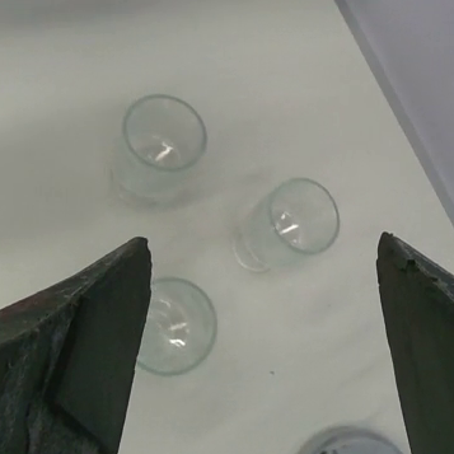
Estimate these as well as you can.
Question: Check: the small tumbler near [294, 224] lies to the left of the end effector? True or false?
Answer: false

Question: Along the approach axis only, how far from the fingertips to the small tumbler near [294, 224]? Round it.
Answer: 19 centimeters

